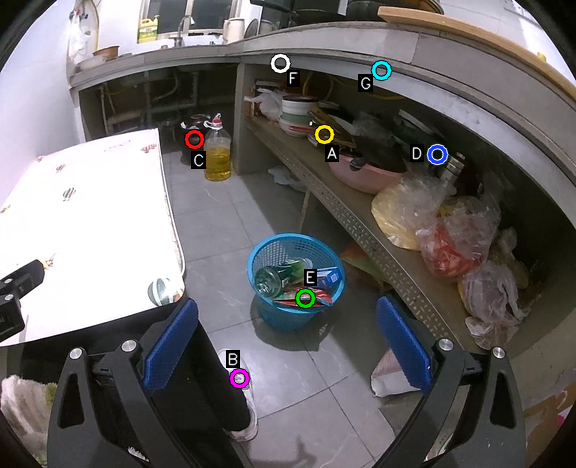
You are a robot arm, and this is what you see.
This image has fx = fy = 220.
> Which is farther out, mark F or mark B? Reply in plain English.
The more distant is mark F.
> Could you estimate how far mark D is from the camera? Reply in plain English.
Approximately 59.4 centimeters.
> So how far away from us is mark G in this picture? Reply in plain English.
It's about 27.2 centimeters away.
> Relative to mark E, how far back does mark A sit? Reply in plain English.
Looks like 9.4 centimeters.
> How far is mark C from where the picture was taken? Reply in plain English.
Depth: 116.0 centimeters.
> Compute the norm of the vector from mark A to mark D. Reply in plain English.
I get 41.9 centimeters.
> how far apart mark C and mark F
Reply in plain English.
Somewhere around 81.6 centimeters.
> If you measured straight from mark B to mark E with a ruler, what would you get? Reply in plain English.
roughly 27.4 centimeters
